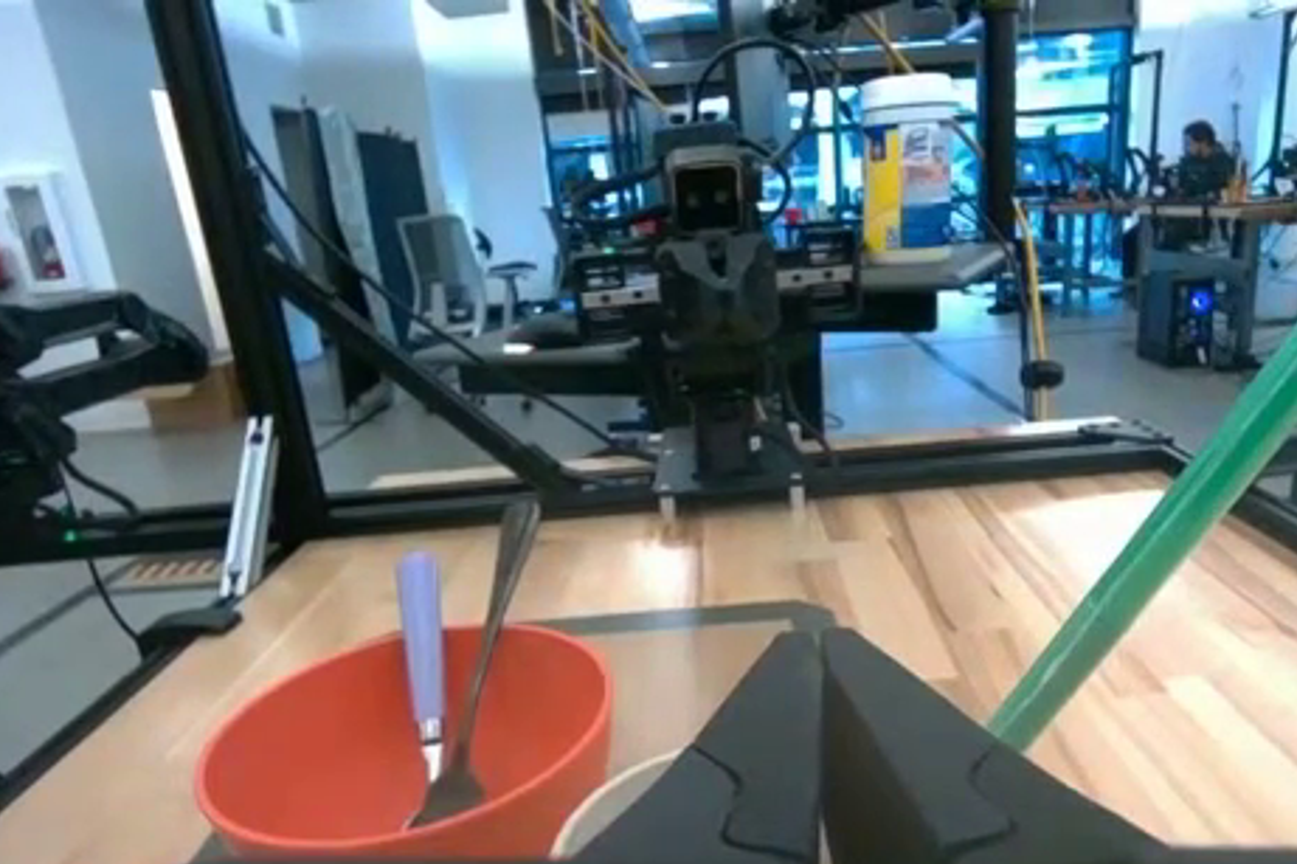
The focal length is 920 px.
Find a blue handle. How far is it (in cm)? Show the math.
Pixel: (417, 572)
Edge pixels: (416, 552), (426, 721)
Apparent span = sqrt((426 - 416)^2 + (721 - 552)^2) = 169 px
Physical span: about 7.5 cm
Distance from the camera = focal length * physical span / apparent span = 920 * 7.5 / 169 = 40.8 cm
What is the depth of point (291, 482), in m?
0.741
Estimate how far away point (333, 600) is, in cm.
63.2
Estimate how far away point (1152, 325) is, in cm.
471.1
